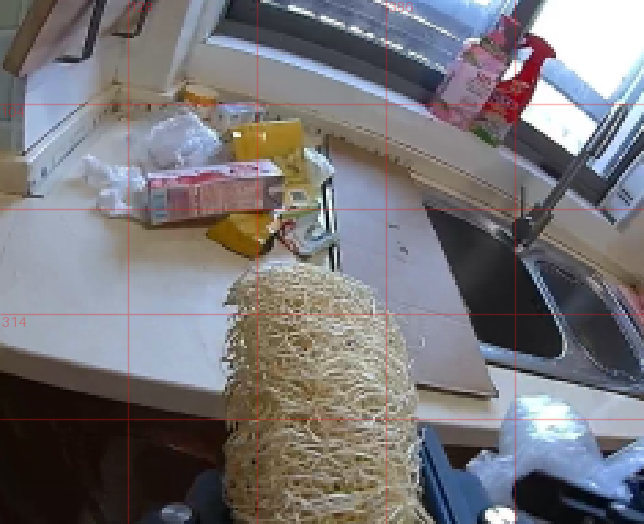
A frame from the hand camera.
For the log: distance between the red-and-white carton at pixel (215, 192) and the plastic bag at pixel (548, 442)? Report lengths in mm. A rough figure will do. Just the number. 347
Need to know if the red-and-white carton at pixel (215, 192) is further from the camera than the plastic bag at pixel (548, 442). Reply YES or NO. YES.
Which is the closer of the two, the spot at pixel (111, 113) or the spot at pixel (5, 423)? spot at pixel (5, 423)
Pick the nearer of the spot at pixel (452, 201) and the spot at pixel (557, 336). spot at pixel (557, 336)
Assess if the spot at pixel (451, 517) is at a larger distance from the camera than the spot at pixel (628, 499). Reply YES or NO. NO.
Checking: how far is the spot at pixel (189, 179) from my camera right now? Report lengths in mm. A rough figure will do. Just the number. 388
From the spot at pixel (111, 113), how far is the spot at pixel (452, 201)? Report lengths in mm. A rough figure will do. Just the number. 623
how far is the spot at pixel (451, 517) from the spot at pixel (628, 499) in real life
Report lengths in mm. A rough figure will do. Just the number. 104
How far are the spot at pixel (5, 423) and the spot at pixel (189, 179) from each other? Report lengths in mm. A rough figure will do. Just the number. 307
